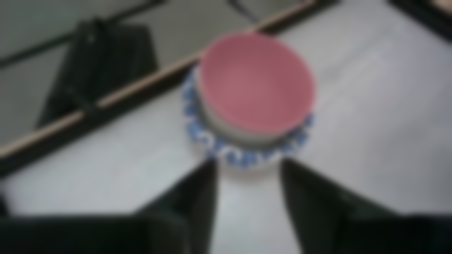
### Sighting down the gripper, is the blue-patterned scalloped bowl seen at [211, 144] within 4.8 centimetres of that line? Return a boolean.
False

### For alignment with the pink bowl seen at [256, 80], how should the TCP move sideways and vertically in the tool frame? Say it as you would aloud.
Right by three centimetres, up by one centimetre.

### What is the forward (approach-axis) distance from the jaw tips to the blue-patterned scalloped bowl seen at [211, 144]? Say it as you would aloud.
Fifteen centimetres.

